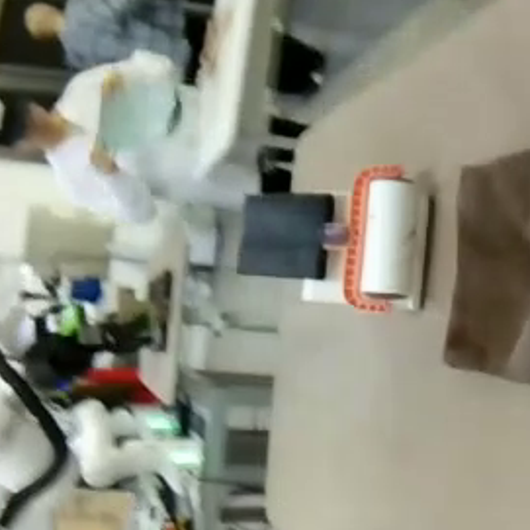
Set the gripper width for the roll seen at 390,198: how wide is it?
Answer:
The roll seen at 390,198: about 4.5 cm.
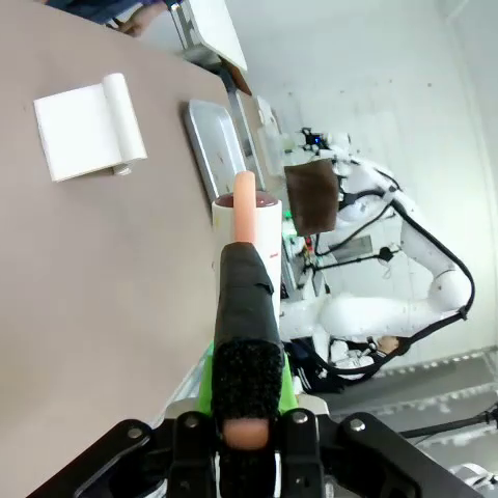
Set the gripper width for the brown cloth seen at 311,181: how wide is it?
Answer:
The brown cloth seen at 311,181: about 11.4 cm.
